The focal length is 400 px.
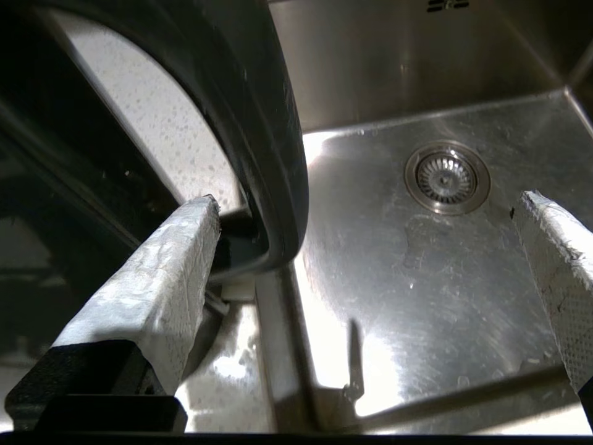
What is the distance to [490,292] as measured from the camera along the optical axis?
47.3 centimetres

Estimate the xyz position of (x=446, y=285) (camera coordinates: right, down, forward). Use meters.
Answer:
(0.185, 0.077, 0.481)

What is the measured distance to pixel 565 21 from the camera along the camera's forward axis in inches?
18.64

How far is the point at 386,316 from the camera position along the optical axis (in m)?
0.47

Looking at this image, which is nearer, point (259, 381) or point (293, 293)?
point (259, 381)

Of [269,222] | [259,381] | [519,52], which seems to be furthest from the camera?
[519,52]

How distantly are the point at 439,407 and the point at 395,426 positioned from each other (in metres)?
0.05

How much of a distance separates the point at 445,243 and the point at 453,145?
15.8 cm

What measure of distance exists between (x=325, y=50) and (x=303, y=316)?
30.8cm

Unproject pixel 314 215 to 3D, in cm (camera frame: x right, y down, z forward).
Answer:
(2.5, -0.9, 53.1)

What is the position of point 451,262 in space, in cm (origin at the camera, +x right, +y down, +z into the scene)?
(19.6, 5.0, 49.4)

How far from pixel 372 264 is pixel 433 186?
5.77 inches

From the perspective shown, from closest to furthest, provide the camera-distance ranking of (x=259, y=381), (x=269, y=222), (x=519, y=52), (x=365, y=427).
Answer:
(x=269, y=222), (x=259, y=381), (x=365, y=427), (x=519, y=52)

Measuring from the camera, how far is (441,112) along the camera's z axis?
1.929 feet

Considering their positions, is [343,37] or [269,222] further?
[343,37]

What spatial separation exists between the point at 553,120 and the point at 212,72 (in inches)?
25.51

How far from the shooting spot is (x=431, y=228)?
0.52 metres

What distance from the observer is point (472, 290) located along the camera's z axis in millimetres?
476

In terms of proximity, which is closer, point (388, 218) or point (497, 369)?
point (497, 369)

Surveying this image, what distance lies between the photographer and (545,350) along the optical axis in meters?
0.44

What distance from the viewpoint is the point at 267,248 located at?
14.9cm

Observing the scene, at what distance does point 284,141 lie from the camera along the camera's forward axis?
0.10m

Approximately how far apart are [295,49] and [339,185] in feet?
0.60
